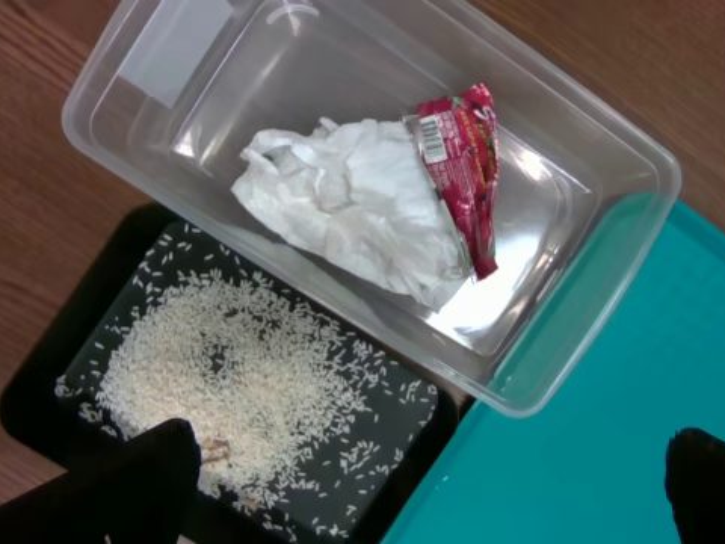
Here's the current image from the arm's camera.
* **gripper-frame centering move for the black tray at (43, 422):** 288mm to the left; 182mm down
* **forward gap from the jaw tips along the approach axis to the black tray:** 200mm
